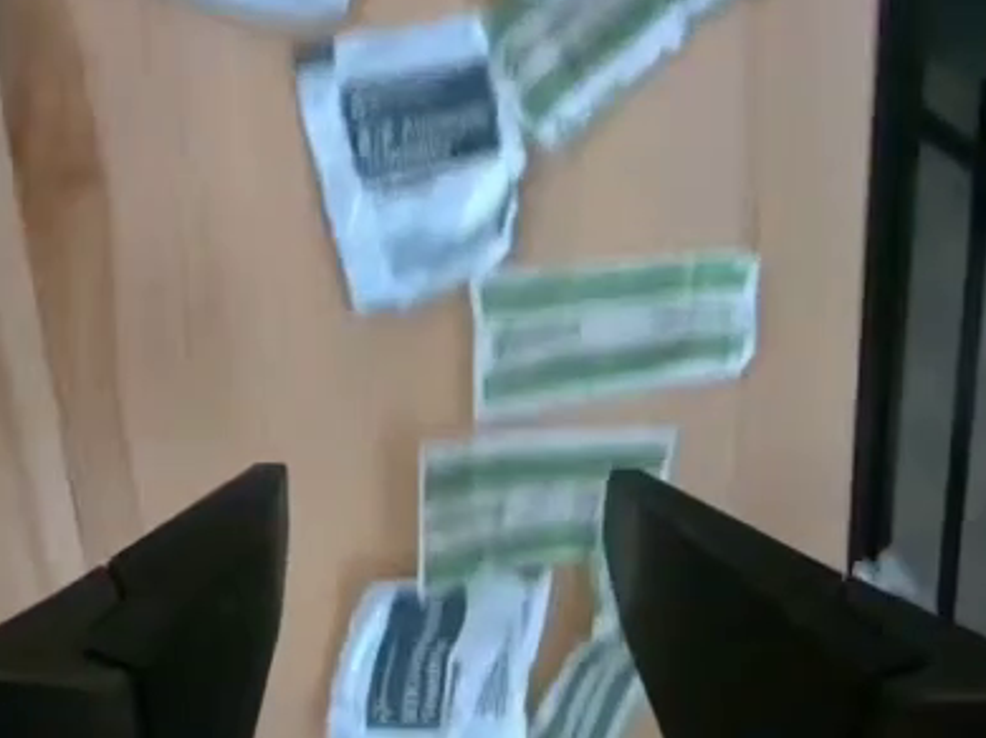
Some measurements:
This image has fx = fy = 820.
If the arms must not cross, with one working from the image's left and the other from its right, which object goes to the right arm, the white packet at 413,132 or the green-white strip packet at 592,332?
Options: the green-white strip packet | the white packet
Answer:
the green-white strip packet
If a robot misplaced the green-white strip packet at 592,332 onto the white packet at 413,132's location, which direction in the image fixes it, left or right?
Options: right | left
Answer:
right
